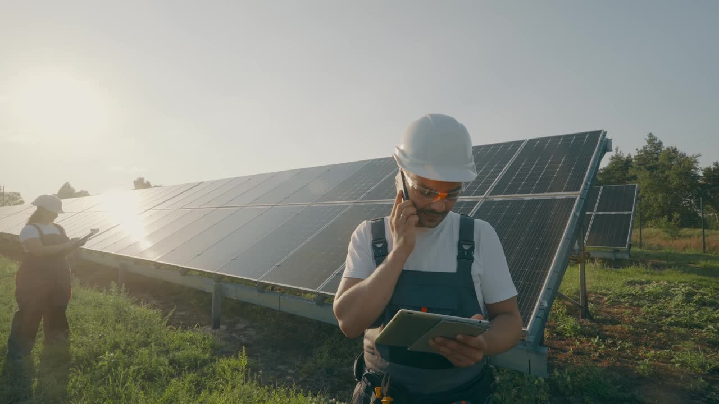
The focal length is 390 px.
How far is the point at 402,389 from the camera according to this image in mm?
1917

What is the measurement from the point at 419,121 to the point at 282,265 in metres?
4.85

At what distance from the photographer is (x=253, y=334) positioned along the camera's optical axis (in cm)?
730

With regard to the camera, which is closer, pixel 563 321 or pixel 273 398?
pixel 273 398

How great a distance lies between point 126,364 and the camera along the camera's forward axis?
544 cm

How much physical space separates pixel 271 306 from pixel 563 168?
5.17 m

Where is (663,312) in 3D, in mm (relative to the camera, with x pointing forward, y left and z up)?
(8352, -6556, -2391)

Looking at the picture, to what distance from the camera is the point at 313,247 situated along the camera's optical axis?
6.59m

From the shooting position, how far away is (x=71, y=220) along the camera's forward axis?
64.3 ft

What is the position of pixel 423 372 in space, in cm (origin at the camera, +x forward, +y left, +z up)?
(193, -32, -85)

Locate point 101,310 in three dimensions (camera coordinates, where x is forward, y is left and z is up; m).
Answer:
(7.52, 5.01, -2.10)

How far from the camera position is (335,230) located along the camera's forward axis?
687cm

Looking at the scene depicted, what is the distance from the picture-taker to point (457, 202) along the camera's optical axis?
275 inches

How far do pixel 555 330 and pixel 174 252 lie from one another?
26.7 feet

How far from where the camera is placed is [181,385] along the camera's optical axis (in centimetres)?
484

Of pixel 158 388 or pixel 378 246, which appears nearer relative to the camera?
pixel 378 246

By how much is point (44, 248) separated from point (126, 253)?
4015mm

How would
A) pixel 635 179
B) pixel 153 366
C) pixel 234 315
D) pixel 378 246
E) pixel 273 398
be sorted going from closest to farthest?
1. pixel 378 246
2. pixel 273 398
3. pixel 153 366
4. pixel 234 315
5. pixel 635 179

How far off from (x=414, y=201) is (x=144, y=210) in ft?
56.1

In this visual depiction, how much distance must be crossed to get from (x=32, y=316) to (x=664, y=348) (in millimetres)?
10118

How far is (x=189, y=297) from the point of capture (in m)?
9.73

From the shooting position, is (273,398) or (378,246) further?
(273,398)

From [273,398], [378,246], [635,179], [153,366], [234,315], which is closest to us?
[378,246]
